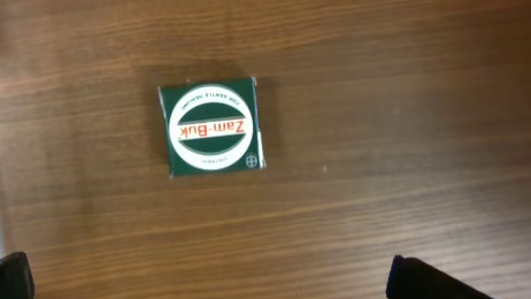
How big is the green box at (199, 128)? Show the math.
Actual size: about 6.2 cm
Opposite edges: (165, 133), (258, 122)
Apparent size = sqrt((258 - 165)^2 + (133 - 122)^2) = 94 px
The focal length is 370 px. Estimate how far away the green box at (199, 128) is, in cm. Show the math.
Distance = focal length * actual size / apparent size = 370 * 6.2 / 94 = 24.4 cm
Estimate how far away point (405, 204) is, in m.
0.286
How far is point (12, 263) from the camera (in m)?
0.085
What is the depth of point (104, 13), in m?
0.266
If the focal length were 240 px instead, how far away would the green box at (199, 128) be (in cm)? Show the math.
Distance = focal length * actual size / apparent size = 240 * 6.2 / 94 = 15.8 cm
